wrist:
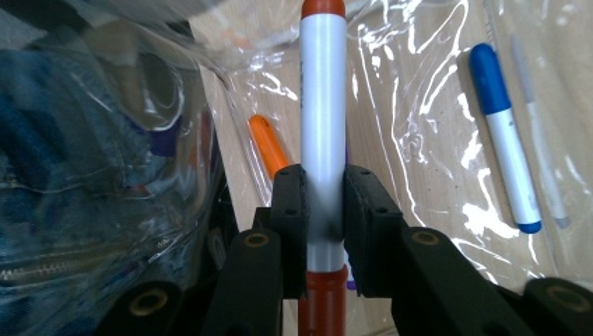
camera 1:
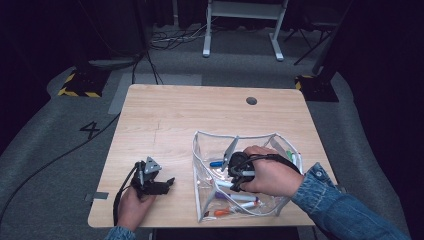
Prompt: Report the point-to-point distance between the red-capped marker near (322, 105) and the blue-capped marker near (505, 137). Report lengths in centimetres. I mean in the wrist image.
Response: around 16.2 cm

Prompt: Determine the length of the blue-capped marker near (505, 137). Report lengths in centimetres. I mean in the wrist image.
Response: around 13.4 cm

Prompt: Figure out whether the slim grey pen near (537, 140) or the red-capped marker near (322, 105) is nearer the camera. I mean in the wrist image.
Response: the red-capped marker

